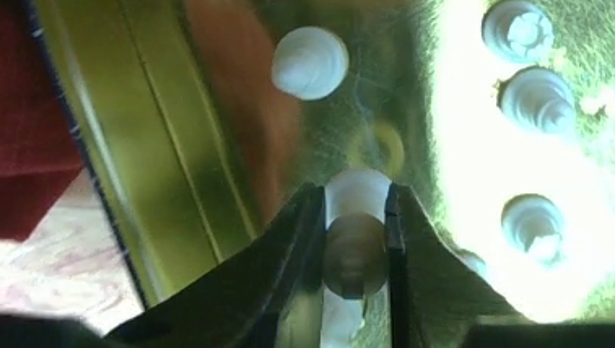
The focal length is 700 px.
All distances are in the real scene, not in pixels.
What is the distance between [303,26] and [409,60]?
31mm

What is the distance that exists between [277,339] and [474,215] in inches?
5.33

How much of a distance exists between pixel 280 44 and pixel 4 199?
8.2 centimetres

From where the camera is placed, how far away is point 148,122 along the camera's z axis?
0.646 ft

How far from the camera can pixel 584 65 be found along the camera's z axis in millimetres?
187

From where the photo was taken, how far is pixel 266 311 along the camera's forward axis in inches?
3.28

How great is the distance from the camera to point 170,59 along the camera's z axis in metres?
0.205

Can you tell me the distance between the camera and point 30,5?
154mm

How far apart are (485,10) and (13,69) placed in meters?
0.119

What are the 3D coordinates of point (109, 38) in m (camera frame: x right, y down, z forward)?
(-0.051, -0.036, 0.188)

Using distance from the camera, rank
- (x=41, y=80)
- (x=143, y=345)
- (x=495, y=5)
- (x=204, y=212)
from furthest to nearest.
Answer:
(x=204, y=212)
(x=495, y=5)
(x=41, y=80)
(x=143, y=345)

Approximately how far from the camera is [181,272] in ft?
0.607

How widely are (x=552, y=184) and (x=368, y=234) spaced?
8.2 cm

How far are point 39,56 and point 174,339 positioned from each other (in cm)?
10.9

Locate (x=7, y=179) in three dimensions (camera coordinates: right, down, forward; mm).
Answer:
(-75, 1, 187)

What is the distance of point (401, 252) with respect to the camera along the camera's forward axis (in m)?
0.101

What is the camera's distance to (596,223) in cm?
19.6

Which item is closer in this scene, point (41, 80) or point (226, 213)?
point (41, 80)

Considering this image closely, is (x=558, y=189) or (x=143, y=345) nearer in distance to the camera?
(x=143, y=345)

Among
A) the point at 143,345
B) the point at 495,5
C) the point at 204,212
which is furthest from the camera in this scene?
the point at 204,212

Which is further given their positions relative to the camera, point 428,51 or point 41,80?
point 428,51

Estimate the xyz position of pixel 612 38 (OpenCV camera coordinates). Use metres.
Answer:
(0.085, -0.038, 0.184)

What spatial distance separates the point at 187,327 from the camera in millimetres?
77
